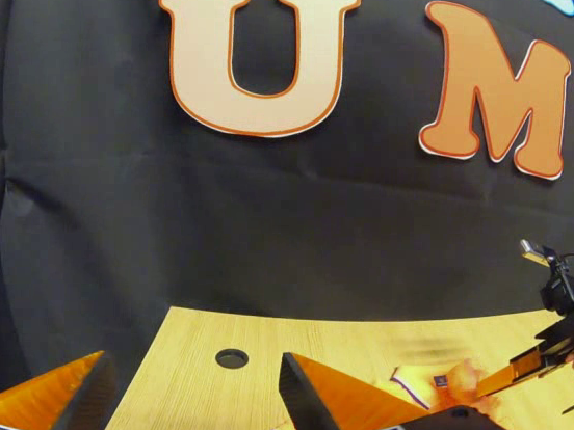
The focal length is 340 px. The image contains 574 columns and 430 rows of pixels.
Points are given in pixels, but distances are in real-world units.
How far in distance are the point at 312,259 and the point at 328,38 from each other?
42.5 cm

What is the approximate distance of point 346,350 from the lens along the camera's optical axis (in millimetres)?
541

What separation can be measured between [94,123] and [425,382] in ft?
2.421

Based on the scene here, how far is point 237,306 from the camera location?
2.078ft

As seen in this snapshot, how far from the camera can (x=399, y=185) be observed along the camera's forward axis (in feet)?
1.750

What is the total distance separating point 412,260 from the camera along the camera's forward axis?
0.582 meters

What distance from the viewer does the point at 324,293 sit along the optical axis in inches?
24.60

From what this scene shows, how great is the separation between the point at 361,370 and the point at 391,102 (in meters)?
0.485

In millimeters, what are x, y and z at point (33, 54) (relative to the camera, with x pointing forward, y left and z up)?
(380, 405, 324)

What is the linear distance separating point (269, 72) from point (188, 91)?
142 mm

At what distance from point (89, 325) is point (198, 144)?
0.454 meters

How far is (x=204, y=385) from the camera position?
41.4cm

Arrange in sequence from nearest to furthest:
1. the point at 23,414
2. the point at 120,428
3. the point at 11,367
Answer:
the point at 23,414 → the point at 120,428 → the point at 11,367

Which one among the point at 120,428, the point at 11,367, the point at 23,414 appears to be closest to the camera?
the point at 23,414

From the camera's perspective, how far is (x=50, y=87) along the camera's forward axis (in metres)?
0.415

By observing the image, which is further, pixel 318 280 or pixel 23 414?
pixel 318 280

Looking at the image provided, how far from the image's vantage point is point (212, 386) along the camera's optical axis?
41.4cm

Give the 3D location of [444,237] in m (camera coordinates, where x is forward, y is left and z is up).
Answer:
(0.561, -0.292, -0.044)

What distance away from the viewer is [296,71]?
1.587 feet

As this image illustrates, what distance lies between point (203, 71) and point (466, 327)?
2.528 ft

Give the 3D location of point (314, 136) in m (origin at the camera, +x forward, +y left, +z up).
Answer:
(0.520, -0.048, 0.141)

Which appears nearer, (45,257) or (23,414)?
(23,414)

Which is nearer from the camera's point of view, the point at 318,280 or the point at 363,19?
the point at 363,19
